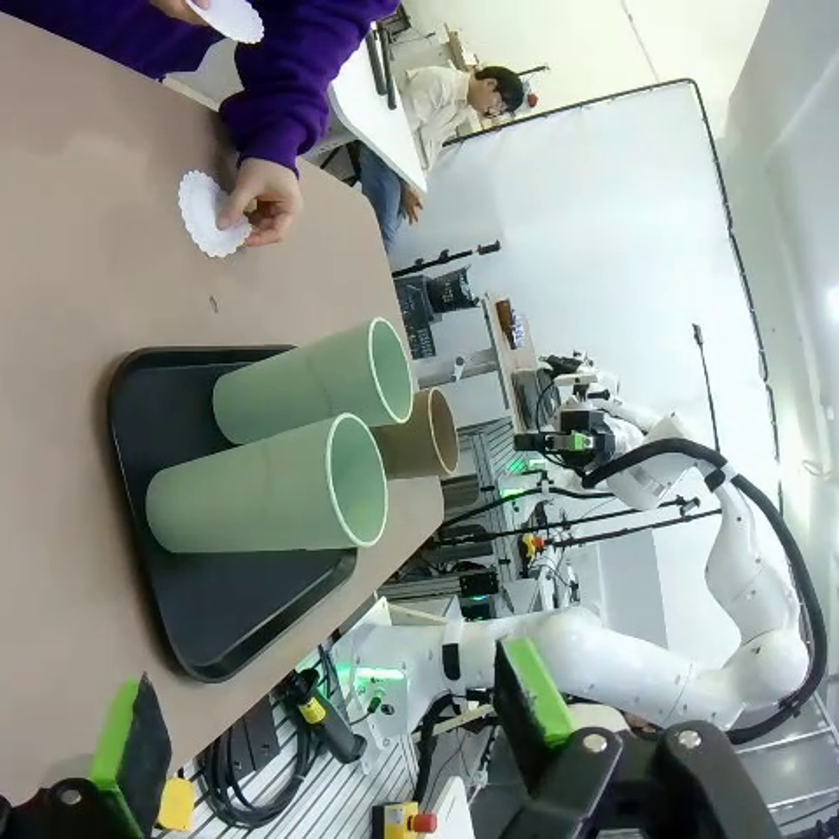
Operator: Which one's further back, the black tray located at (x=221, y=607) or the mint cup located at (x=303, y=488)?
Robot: the black tray
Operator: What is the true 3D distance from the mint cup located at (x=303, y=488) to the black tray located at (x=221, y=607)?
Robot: about 6.9 in
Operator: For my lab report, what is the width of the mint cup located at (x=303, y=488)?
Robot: about 2.8 in
